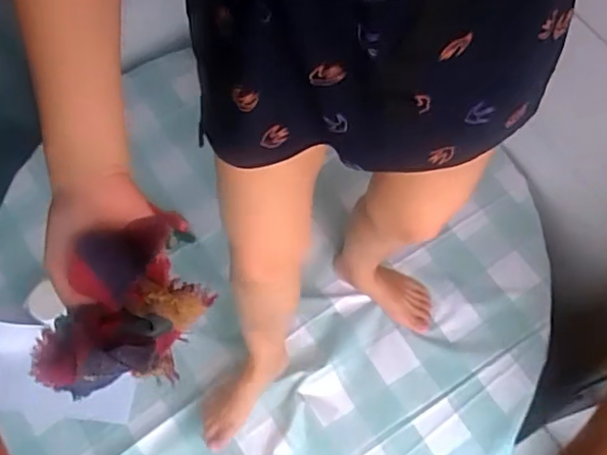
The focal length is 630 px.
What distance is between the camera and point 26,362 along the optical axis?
1.212 metres

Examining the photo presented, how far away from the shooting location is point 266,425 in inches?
44.75

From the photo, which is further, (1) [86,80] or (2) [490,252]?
(2) [490,252]

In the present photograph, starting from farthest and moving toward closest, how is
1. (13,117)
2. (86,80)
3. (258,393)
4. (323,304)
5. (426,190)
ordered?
(13,117)
(323,304)
(258,393)
(426,190)
(86,80)

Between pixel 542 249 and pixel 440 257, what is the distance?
196 millimetres

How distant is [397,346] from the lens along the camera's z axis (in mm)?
1182

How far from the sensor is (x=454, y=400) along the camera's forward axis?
1.137 m

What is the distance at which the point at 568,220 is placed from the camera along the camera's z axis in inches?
46.90

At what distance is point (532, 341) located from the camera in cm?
115.4

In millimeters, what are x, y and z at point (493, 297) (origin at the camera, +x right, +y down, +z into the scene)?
(361, 133, 1193)

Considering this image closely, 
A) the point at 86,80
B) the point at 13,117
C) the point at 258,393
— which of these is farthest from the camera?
the point at 13,117

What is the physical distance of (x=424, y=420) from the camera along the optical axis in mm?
1125

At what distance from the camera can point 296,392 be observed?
3.749ft

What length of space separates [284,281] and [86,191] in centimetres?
42.2

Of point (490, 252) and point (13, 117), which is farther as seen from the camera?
point (13, 117)

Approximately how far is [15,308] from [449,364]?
855 millimetres

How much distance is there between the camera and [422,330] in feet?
3.902

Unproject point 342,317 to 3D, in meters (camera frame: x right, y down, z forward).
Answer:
(0.074, 0.173, 1.208)

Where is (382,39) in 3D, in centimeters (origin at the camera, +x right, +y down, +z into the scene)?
(6.2, -14.9, 49.8)

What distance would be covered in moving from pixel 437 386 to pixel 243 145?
2.270 feet

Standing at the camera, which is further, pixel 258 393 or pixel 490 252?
pixel 490 252

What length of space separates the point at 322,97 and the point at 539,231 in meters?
0.775

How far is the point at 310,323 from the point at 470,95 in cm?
68.7
